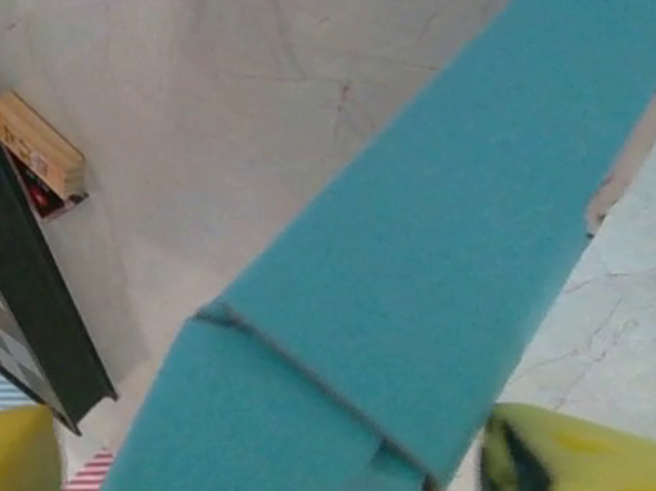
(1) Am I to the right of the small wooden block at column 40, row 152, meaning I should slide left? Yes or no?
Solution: Yes.
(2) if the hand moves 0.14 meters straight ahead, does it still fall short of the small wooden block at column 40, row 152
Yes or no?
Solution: Yes.
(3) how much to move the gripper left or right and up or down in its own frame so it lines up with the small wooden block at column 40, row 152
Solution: 0.117 meters left, 0.095 meters down.
